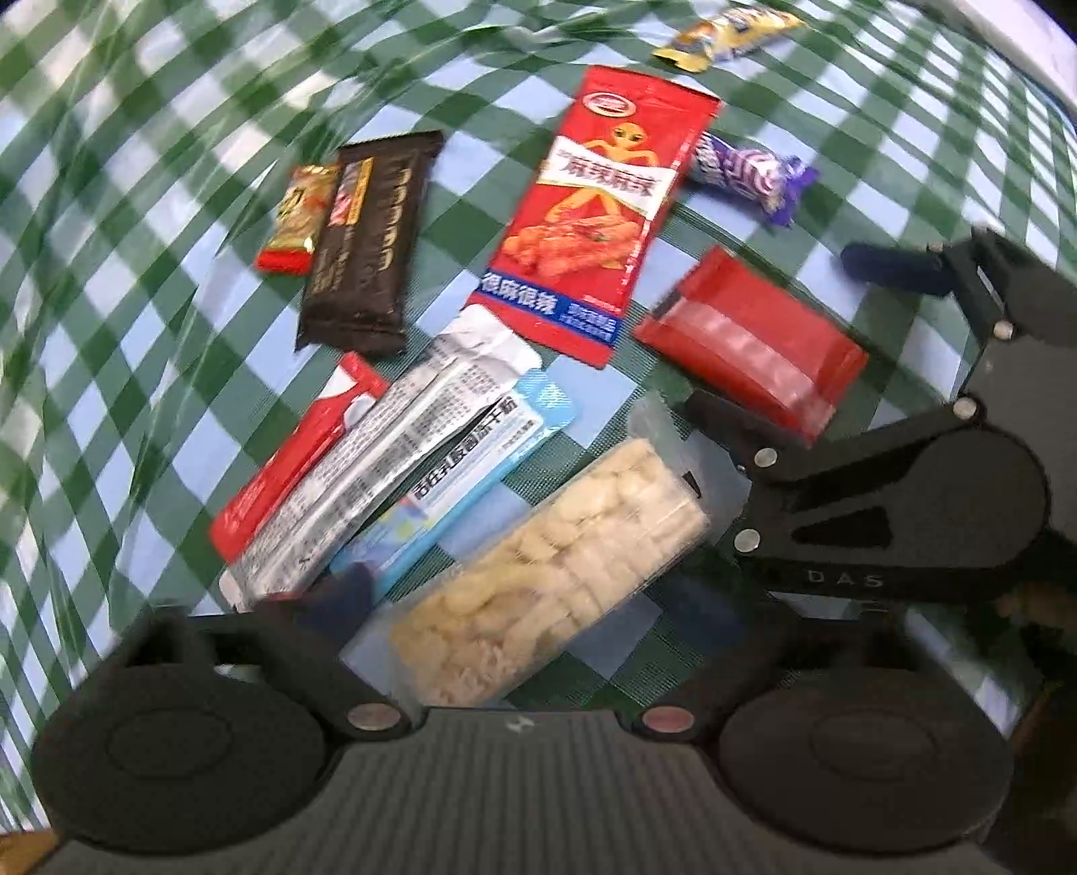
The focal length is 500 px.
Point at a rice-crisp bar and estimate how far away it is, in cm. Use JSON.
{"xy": [552, 573], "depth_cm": 14.2}
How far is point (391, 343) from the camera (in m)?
0.187
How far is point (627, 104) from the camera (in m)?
0.177
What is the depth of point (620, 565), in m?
0.141
